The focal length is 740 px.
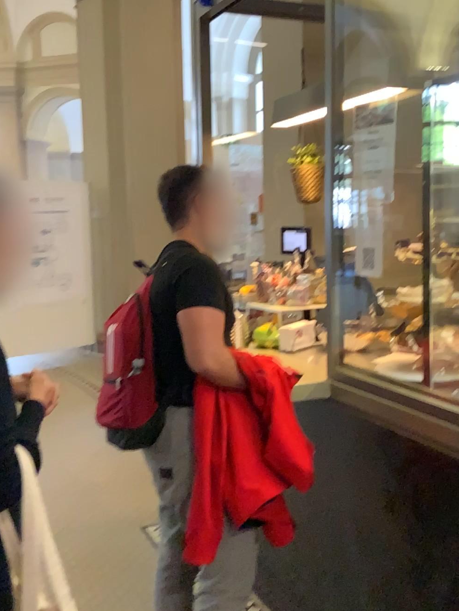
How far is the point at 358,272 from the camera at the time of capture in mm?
2298

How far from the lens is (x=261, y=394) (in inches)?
81.8

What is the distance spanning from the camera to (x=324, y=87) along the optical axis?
7.56 feet

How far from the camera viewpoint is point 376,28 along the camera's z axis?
3.84 m

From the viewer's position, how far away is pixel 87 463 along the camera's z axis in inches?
173

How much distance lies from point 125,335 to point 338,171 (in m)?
0.83

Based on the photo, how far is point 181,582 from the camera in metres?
2.31

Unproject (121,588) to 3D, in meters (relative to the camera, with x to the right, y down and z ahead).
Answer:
(-0.44, 1.16, 3.09)

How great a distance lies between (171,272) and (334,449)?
0.79m

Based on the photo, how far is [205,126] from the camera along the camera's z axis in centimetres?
332

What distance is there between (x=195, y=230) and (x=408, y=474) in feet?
3.11

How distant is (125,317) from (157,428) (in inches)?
13.2

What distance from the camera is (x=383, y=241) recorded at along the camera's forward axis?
2.27m

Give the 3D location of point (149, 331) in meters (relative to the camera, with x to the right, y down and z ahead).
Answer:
(-0.23, 0.07, 2.13)

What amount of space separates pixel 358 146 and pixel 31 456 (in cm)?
136

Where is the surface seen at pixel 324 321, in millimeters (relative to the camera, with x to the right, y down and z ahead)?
(326, 54, 2546)

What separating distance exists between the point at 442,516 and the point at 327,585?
0.75 metres

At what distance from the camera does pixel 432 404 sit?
6.26 feet
